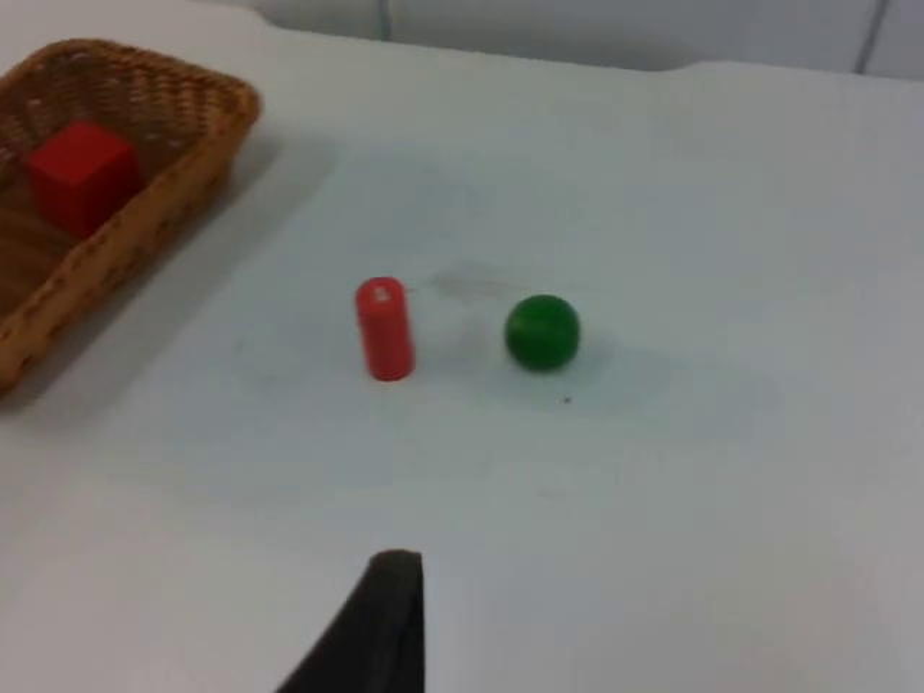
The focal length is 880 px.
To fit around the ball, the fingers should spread 0.044 m.
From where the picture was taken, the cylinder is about 0.487 m away.
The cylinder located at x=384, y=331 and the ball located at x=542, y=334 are 0.089 m apart.
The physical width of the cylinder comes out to 0.028 m.
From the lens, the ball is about 0.497 m away.
